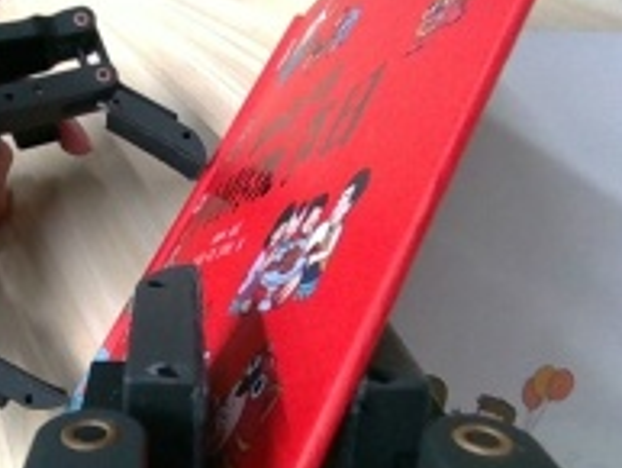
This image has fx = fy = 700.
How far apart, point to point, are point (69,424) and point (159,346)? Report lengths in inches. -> It comes to 0.6 inches.
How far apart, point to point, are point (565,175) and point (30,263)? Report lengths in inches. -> It comes to 7.8 inches.
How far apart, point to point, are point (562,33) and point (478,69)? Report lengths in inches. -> It comes to 6.0 inches.
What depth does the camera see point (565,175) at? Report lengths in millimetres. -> The depth is 197 millimetres.
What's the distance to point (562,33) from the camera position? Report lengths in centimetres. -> 22.1 centimetres or so.
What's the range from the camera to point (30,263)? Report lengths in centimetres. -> Maybe 27.6 centimetres.
